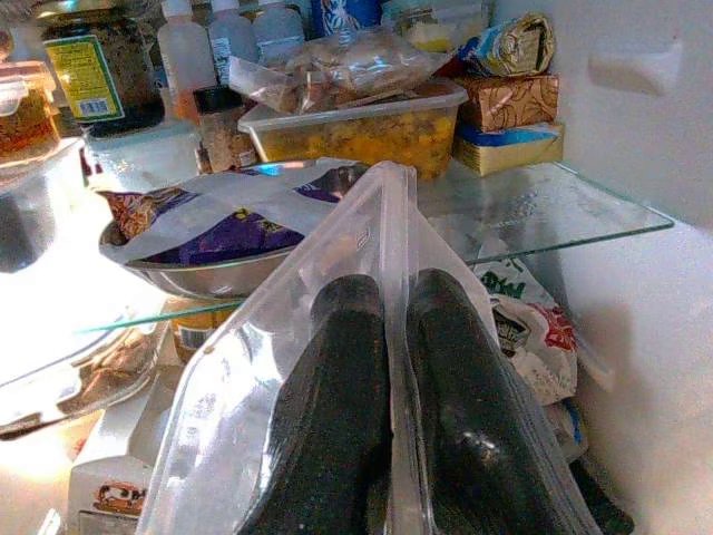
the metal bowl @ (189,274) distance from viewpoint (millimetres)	201
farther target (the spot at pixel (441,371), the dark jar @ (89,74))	dark jar @ (89,74)
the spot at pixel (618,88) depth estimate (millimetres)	289
